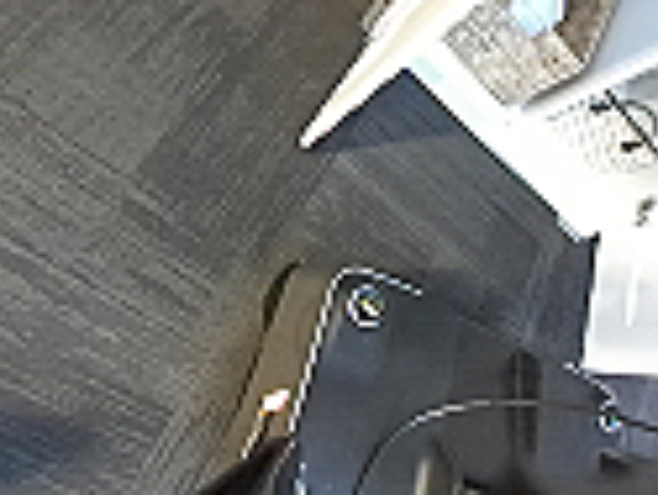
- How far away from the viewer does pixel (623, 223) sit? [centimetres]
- 118.3 centimetres
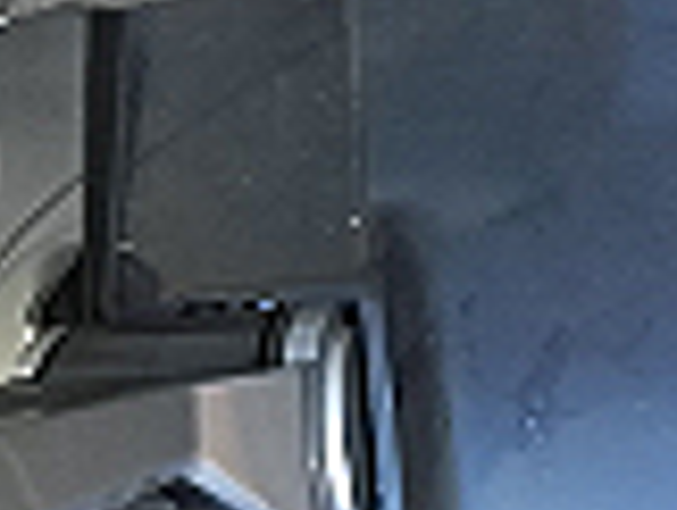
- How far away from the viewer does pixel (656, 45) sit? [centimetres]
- 39.6 centimetres
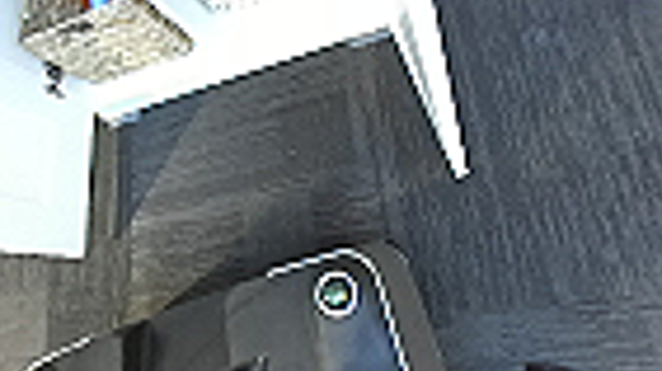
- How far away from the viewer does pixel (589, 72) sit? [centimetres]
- 72.8 centimetres
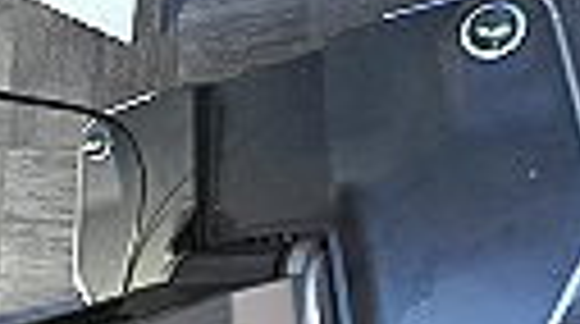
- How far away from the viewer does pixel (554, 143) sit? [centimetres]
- 36.7 centimetres
